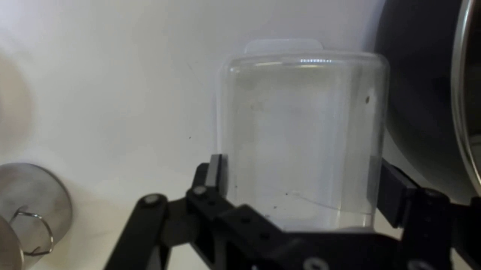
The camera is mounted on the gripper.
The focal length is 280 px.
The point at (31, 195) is 3.4 centimetres above the tabletop.
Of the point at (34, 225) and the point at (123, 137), the point at (123, 137) is lower.
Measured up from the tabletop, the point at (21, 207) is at 4.7 centimetres.
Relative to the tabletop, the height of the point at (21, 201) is 4.3 centimetres.
